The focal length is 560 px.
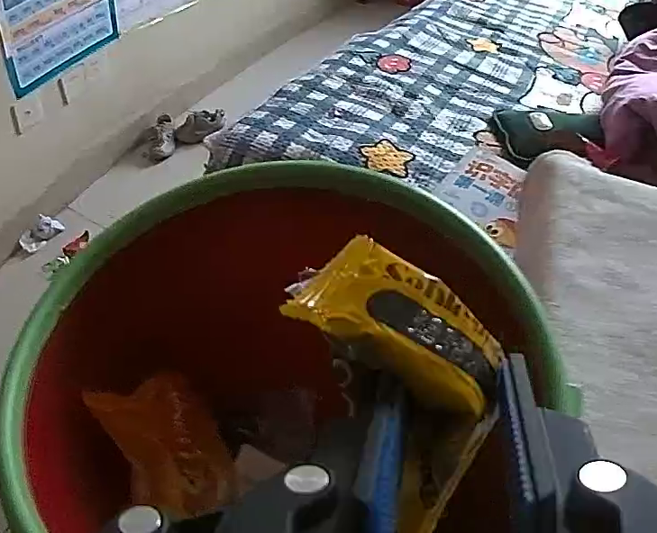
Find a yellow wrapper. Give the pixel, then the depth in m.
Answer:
[403, 331], 0.107 m

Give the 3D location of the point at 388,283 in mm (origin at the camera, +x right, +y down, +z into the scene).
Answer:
(12, 3, 115)

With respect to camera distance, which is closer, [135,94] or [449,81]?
[449,81]

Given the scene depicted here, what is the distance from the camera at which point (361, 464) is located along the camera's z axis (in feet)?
0.28

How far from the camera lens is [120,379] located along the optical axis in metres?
0.28

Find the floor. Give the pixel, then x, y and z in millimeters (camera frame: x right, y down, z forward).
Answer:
[245,75], at (-350, -739, 2089)

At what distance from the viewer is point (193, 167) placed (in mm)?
1678

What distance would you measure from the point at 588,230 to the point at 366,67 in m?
0.91

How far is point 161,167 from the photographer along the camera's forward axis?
1.69m

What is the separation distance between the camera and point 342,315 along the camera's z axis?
105 millimetres

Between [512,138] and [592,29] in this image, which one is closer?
[512,138]

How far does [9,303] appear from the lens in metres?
1.32

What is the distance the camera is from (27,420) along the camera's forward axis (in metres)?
0.20

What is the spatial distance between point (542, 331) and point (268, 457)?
0.593ft

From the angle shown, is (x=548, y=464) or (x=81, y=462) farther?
(x=81, y=462)

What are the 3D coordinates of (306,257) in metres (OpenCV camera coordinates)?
(-0.012, -0.005, 0.303)

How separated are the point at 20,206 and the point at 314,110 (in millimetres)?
986

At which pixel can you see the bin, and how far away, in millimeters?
[37,318], 228 millimeters

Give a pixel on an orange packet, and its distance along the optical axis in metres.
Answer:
(164, 444), 0.276 metres

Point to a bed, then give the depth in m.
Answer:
(425,66), 1.170 m

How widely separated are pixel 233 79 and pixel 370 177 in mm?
1966

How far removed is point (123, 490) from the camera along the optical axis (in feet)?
0.88
